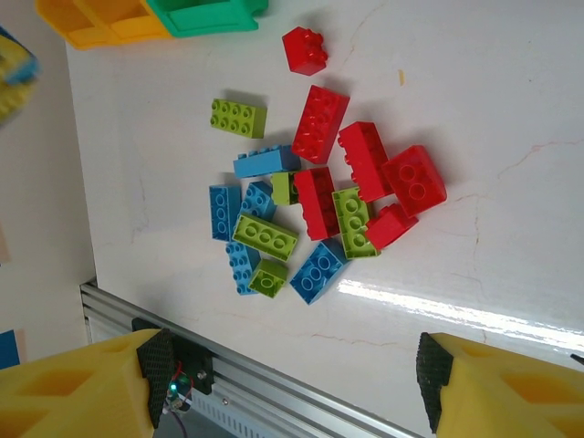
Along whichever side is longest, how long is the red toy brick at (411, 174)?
~48 mm.
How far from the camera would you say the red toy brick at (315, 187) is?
~319 mm.
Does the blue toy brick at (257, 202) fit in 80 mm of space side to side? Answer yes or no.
Yes.
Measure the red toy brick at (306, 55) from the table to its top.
~31 mm.
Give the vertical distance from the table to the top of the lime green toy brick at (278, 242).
~35 mm.
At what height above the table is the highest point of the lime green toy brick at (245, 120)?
~23 mm.
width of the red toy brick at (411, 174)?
~34 mm.
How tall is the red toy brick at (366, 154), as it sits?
~32 mm.
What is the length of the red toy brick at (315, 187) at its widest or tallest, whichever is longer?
~62 mm.
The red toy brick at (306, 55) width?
~32 mm.
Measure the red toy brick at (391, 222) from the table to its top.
~32 mm.
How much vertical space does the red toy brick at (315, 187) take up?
~32 mm.
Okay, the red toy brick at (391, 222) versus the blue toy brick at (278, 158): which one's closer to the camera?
The red toy brick.
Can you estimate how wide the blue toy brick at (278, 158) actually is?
~24 mm.
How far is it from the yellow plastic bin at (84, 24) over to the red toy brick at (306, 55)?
~409 mm.
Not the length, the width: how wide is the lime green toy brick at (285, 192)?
~22 mm.
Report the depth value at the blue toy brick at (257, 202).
~375 mm.
